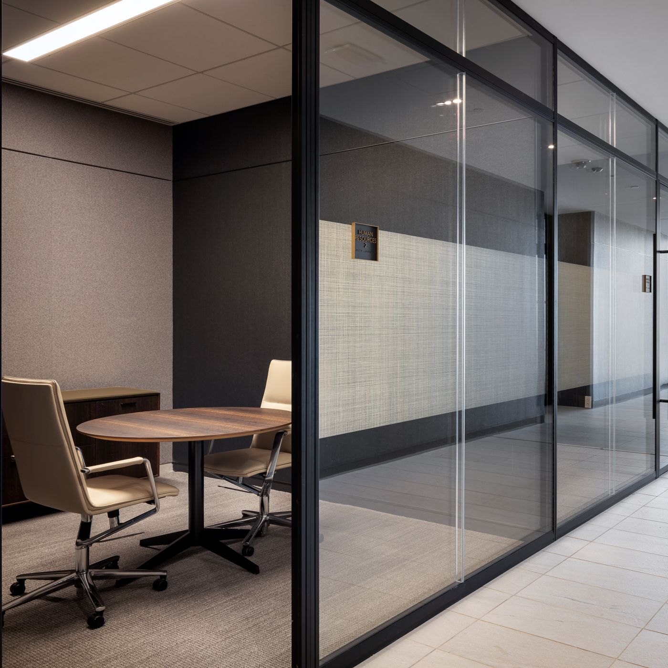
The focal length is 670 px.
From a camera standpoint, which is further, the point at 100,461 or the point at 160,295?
the point at 160,295

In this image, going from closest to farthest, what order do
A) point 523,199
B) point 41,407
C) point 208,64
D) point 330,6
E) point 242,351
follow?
point 330,6
point 41,407
point 523,199
point 208,64
point 242,351

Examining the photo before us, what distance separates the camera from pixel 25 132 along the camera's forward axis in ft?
16.5

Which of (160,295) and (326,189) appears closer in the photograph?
(326,189)

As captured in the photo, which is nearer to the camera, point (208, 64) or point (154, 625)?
point (154, 625)

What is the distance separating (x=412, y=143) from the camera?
2.86 m

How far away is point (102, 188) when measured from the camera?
18.3 ft

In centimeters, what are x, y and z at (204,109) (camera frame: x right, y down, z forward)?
(-108, -187, 560)

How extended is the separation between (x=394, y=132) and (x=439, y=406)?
3.98 feet

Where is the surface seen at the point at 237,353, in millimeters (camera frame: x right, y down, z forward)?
(-816, 167, 5660)

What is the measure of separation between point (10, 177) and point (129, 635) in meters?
3.58

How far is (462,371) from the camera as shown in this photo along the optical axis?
10.4 feet

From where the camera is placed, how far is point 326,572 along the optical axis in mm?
2447

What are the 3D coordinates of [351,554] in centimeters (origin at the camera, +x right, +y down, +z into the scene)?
(7, 84, 254)

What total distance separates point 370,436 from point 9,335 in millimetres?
3410

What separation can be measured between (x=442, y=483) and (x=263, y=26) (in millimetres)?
2825

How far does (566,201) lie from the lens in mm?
4242

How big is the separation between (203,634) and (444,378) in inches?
59.8

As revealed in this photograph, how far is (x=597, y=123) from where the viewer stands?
468cm

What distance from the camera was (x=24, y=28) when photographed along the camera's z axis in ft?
13.3

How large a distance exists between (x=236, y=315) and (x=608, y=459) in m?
3.11

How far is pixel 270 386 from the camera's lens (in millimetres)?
4684

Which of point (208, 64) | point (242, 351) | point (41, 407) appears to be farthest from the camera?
point (242, 351)
